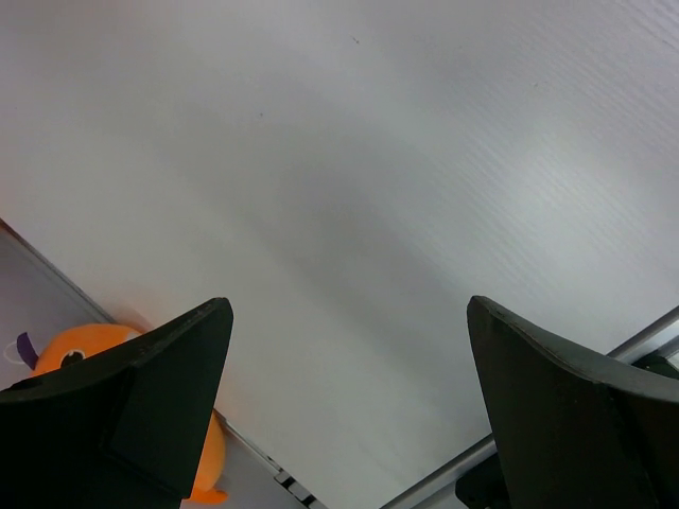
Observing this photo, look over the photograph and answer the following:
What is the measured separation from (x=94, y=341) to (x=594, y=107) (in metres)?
0.421

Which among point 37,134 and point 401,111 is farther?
point 37,134

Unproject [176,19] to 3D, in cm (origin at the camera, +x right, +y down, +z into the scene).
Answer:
(-12.3, -17.2, 30.0)

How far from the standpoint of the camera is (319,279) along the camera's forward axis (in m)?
0.334

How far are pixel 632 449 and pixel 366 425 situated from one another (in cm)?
33.1

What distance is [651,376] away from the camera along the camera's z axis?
77mm

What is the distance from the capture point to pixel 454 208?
0.286m

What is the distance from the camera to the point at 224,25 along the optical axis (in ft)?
0.956

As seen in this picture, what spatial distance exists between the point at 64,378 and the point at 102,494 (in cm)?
2.3

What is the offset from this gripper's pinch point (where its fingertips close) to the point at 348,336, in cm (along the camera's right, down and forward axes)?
(0.2, 4.8, 19.4)

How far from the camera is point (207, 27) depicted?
11.61 inches

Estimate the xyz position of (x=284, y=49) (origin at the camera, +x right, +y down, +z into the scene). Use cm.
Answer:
(-4.1, -14.2, 28.4)

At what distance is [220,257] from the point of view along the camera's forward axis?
1.165 feet

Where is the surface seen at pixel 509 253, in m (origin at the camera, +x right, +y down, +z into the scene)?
(0.114, -0.001, 0.285)

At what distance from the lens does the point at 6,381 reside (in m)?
0.388

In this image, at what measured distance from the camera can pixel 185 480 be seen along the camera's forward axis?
0.109 metres

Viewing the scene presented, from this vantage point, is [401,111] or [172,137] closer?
[401,111]

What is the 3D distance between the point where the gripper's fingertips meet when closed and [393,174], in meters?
0.164

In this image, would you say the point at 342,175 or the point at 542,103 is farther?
the point at 342,175

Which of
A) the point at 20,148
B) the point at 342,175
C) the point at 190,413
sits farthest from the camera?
the point at 20,148

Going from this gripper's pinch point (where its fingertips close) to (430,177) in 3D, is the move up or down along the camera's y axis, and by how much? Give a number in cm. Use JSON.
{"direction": "up", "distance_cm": 7.2}

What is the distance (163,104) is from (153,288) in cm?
16.8

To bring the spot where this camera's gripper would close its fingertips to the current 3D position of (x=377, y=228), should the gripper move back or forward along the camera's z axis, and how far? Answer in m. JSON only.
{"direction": "forward", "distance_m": 0.157}

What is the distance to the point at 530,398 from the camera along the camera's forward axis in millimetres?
96

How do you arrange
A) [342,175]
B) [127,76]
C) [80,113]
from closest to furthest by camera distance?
[342,175], [127,76], [80,113]

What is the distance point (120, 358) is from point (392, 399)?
0.965ft

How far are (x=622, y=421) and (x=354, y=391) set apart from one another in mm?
312
